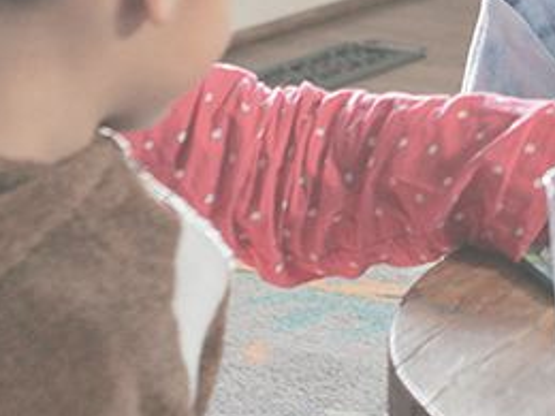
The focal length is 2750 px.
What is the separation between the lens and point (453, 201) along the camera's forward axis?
1551 mm

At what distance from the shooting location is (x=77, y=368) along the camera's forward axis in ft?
3.65

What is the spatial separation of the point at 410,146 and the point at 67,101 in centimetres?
44

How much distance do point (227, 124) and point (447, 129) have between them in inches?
5.0

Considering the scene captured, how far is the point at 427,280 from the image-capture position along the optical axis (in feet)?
4.97

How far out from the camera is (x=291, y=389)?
10.4ft

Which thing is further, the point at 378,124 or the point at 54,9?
the point at 378,124

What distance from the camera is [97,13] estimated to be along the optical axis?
1.17 metres

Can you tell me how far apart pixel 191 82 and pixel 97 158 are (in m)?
0.08

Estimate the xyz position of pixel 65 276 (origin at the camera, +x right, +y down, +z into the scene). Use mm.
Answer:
(-83, 27, 1119)

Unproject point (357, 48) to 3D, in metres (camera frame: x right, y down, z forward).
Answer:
(0.16, -0.31, 5.42)

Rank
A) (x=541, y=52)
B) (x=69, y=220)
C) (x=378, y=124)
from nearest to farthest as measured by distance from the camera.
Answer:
1. (x=69, y=220)
2. (x=378, y=124)
3. (x=541, y=52)

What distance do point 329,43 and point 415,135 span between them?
3.90 metres

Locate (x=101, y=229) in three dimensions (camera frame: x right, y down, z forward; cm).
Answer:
(-7, 1, 115)

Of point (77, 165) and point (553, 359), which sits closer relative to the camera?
point (77, 165)

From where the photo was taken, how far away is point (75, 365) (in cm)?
111

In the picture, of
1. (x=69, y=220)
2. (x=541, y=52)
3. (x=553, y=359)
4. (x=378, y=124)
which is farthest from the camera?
(x=541, y=52)

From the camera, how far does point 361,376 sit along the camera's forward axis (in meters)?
3.22

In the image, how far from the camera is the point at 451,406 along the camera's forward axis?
1289mm

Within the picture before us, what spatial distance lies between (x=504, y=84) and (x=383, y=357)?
125cm

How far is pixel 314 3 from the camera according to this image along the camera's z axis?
5.74 meters

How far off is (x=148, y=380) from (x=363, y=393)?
201 cm
